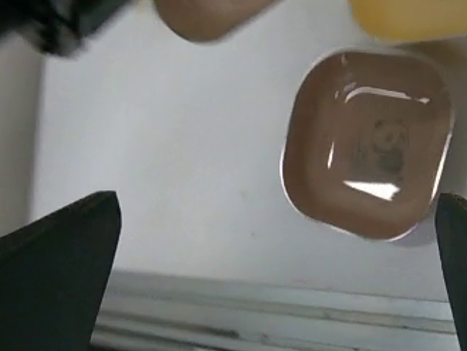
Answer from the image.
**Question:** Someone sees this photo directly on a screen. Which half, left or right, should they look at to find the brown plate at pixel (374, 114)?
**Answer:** right

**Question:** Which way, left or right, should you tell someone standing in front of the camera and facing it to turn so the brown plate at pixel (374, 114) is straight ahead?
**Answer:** left

